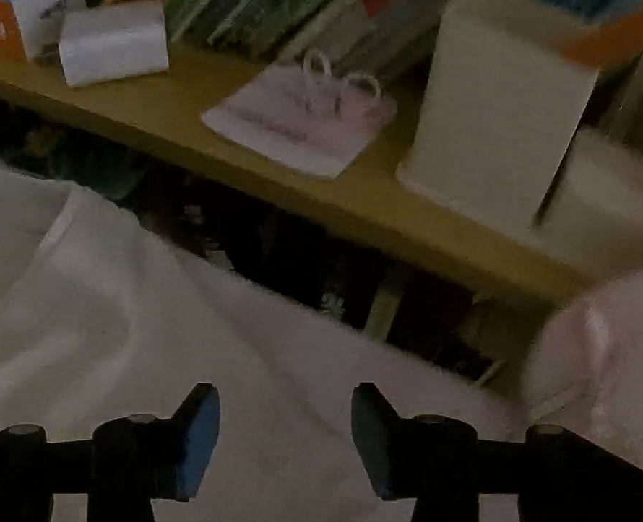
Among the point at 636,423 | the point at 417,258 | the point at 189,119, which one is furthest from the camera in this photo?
the point at 189,119

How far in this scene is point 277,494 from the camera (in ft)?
0.541

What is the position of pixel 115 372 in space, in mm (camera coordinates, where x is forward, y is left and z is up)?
(178, 72, -39)

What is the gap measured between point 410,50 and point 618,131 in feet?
0.294

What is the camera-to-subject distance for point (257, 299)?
21.1 centimetres

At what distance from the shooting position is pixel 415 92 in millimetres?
232

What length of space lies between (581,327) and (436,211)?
0.226ft

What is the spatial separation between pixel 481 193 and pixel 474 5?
65 millimetres

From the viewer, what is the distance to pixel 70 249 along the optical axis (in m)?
0.204

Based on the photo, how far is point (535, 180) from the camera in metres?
0.172

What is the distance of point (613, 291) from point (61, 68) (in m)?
0.259

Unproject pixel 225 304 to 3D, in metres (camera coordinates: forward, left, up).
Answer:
(0.209, 0.037, -0.017)

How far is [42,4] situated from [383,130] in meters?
0.192

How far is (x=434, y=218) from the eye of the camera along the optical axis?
194mm

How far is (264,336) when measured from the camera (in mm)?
201

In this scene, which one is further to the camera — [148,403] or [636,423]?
[148,403]

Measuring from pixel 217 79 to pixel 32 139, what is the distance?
192 mm

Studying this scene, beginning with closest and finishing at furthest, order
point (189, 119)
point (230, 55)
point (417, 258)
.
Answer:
point (417, 258), point (189, 119), point (230, 55)

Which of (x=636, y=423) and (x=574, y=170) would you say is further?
(x=574, y=170)

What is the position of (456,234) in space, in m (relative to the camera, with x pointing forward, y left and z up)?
(0.190, -0.049, 0.010)

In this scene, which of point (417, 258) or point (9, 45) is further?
point (9, 45)

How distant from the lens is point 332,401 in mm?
188

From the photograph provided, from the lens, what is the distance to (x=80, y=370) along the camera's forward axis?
6.95 inches
